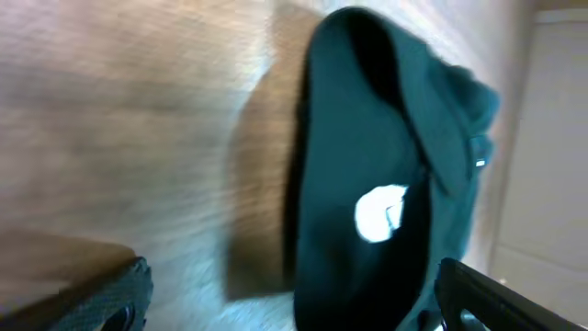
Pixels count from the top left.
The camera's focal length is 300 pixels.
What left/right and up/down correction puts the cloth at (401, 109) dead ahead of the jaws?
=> 0.058m to the right, 0.029m up.
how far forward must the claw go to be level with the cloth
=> 0.085m.
